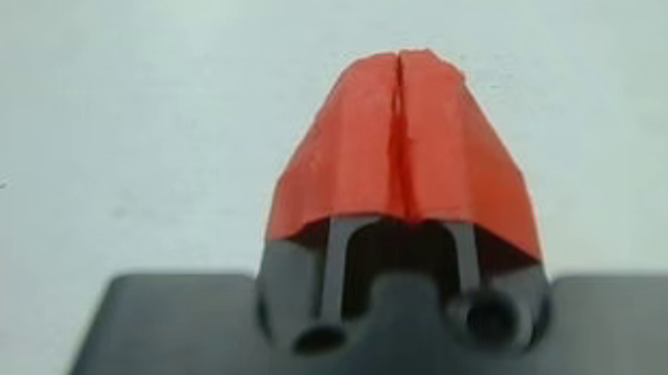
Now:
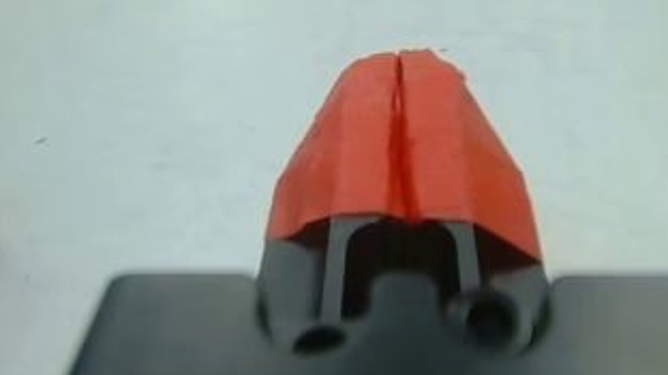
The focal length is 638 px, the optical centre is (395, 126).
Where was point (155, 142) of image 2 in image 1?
[119, 185]
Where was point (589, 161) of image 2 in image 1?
[555, 199]
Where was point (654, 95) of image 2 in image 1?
[618, 130]
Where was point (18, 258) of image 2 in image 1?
out of view
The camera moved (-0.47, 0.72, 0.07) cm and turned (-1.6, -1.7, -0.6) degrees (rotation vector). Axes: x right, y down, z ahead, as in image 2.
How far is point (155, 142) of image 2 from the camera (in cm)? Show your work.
Match in image 1: (119, 185)
Lens distortion: small
With the camera's turn undone = (119, 185) rotated by (1.6, 1.7, 0.6) degrees = (141, 164)
Parallax in y = 164 - 142 = 22 px
Pixels from centre = 164 - 126 = 38 px
Depth = (focal length × move down - pixels from centre × move ahead) / parallax = (638 × 0.72 - 38 × 0.07) / 22 = (459.36 - 2.66) / 22 = 456.7 / 22 = 20.8 cm
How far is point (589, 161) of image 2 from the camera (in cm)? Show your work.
Match in image 1: (555, 199)
Lens distortion: small
With the camera's turn undone = (555, 199) rotated by (1.6, 1.7, 0.6) degrees = (574, 183)
Parallax in y = 183 - 161 = 22 px
Pixels from centre = 183 - 126 = 57 px
Depth = (focal length × move down - pixels from centre × move ahead) / parallax = (638 × 0.72 - 57 × 0.07) / 22 = (459.36 - 3.99) / 22 = 455.37 / 22 = 20.7 cm
